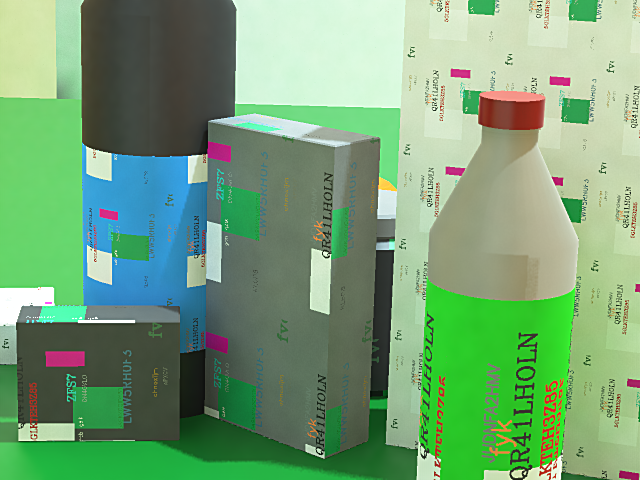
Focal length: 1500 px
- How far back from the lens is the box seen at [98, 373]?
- 82.4 cm.
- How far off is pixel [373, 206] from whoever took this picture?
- 80.8 cm.
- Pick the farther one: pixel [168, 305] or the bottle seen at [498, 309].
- Pixel [168, 305].
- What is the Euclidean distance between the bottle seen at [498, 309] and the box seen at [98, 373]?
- 25.5 cm.
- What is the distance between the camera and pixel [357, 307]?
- 81.5 cm.
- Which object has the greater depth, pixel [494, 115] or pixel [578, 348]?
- Pixel [578, 348].
